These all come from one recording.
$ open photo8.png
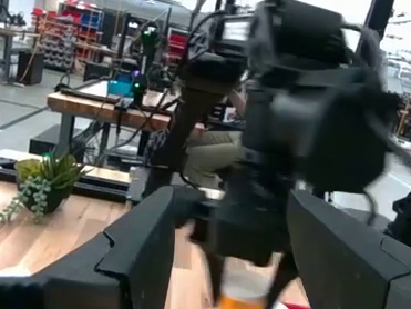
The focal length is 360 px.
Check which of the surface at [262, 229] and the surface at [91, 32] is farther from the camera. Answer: surface at [91, 32]
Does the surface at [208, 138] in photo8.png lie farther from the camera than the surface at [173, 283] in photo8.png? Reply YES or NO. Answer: YES
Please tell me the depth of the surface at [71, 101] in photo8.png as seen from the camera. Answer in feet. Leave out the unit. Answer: 5.7
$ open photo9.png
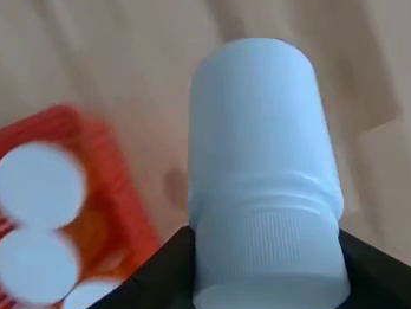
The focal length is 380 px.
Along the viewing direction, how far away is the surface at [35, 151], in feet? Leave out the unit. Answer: 0.6
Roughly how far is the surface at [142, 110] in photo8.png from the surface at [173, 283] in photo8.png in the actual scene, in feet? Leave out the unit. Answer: 4.3
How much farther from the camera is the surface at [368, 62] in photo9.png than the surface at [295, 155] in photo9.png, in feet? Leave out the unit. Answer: 0.5
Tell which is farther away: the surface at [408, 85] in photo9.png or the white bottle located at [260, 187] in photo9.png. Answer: surface at [408, 85] in photo9.png
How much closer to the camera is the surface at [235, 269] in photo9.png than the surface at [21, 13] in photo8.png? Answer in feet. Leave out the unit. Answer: 16.0
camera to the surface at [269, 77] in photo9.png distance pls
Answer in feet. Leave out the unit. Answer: 0.3
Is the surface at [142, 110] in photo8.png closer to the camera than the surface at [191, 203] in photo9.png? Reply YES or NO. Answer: NO
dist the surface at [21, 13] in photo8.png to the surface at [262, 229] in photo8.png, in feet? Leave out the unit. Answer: 18.8
